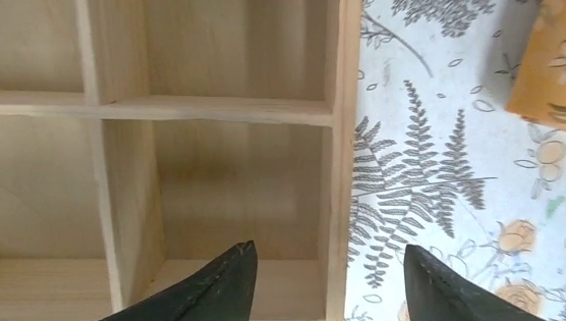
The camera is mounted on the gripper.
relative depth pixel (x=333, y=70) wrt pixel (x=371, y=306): -3 inches.
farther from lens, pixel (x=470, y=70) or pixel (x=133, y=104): Pixel (x=470, y=70).
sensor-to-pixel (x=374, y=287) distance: 8 inches.
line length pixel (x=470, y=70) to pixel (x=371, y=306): 5 inches.
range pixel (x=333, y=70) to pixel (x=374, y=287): 5 inches.
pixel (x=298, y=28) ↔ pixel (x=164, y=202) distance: 4 inches.
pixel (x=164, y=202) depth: 8 inches.
